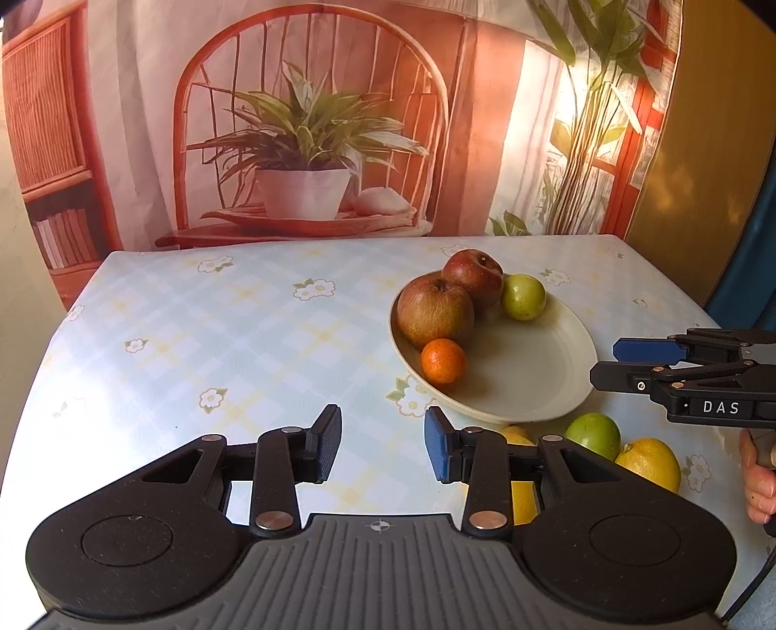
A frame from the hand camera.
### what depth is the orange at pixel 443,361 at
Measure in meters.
about 0.257 meters

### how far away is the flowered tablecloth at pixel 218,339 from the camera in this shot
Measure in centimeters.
about 30.9 centimeters

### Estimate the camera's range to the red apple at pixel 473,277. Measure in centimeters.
about 31.1 centimeters

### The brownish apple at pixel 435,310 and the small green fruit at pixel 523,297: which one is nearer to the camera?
the brownish apple

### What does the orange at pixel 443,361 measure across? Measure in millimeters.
about 33 millimeters

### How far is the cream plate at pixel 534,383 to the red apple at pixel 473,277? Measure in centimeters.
about 10.7 centimeters

